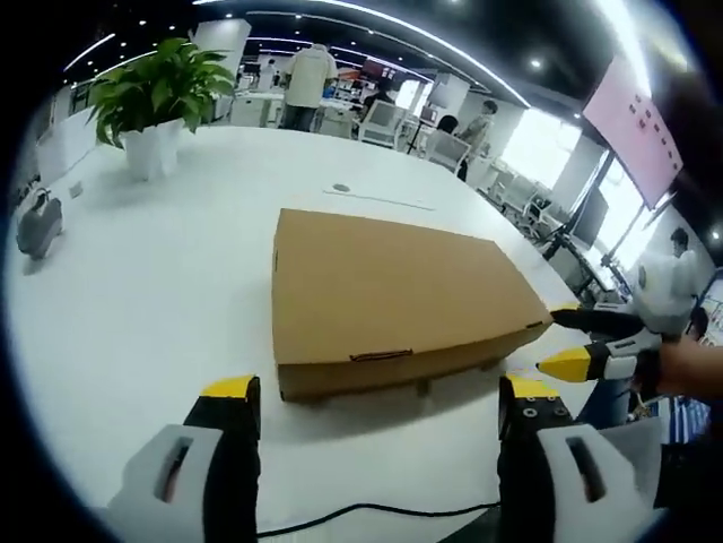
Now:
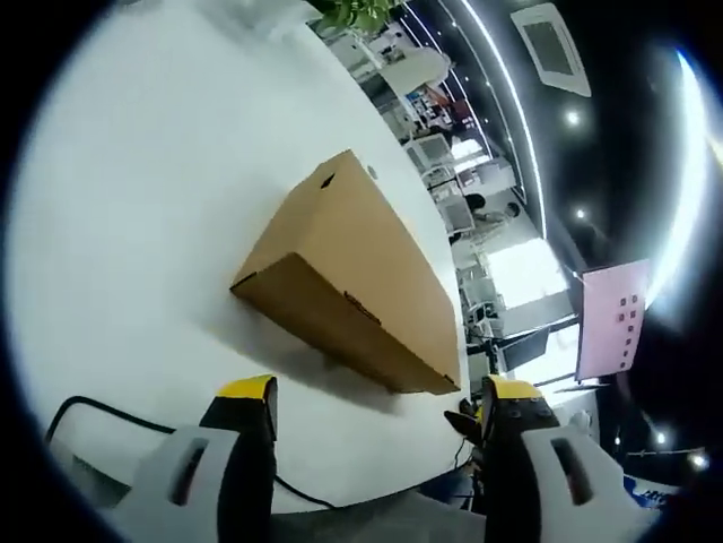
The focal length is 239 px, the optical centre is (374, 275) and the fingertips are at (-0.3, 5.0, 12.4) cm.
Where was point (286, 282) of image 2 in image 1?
[299, 381]
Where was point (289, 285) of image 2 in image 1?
[305, 381]
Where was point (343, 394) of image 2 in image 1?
[451, 403]
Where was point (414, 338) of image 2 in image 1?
[468, 323]
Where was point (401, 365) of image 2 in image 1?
[473, 353]
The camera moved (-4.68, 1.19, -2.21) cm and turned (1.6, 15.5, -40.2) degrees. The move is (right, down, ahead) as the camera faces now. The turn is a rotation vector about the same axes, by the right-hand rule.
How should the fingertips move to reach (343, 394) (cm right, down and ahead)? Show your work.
Same point in image 1: (451, 403)
Lens distortion: noticeable, but triangulation still works here
Without the rotation = (451, 403) rotated by (-1.6, -15.5, 40.2) degrees = (286, 410)
Disparity in x = 286 - 343 = -57 px
Pixels from centre = 286 - 374 = -88 px
Depth = (focal length * move right - pixels from centre * move ahead) / disparity = (239 * (-4.68) - (-88) * (-2.21)) / (-57) = (-1118.52 - 194.48) / (-57) = -1313 / (-57) = 23.0 cm
Right of the camera: about -3.2 cm
Down from the camera: about 12.6 cm
Offset = (right, down, depth) - fingertips = (-3.2, 12.6, 23.0) - (-0.3, 5.0, 12.4) = (-2.9, 7.6, 10.6) cm
Between the fingers? no
